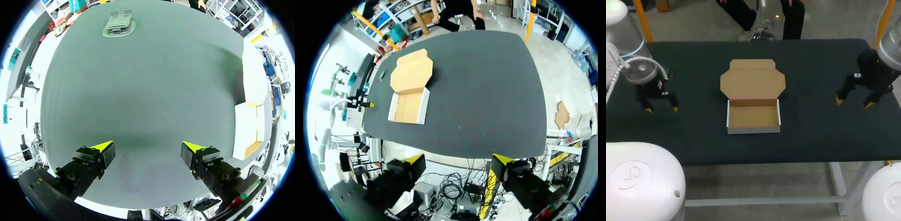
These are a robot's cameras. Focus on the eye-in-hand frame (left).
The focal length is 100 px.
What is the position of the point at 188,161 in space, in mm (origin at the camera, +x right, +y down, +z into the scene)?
(38, 52, 79)

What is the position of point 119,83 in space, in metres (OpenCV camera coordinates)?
(-0.050, -0.043, 0.161)

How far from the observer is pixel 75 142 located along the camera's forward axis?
14.2cm

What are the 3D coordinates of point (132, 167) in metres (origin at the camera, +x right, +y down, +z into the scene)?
(-0.029, 0.105, 0.148)

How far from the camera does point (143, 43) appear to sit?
17.3cm

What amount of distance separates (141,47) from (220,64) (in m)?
0.207

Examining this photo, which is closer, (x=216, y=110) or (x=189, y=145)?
(x=189, y=145)

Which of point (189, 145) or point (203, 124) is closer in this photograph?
point (189, 145)

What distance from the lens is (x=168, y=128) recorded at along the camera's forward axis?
0.159 meters

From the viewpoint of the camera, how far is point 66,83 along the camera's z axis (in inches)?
5.95

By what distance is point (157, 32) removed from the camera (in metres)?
0.180

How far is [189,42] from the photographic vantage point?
184mm

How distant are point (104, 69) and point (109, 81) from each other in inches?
1.07

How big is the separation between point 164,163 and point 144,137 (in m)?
0.061

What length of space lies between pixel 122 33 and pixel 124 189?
34.3 cm

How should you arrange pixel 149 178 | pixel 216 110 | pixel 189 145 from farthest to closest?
pixel 216 110 > pixel 149 178 > pixel 189 145

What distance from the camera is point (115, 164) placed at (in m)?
0.146

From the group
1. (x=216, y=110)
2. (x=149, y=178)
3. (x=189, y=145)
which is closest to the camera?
(x=189, y=145)

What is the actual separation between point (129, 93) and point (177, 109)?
8.7 centimetres

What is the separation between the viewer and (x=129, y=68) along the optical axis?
0.165 metres

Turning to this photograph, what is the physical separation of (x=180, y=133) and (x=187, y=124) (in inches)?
0.72

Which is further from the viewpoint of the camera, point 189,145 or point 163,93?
point 163,93

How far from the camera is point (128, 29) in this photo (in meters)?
0.175
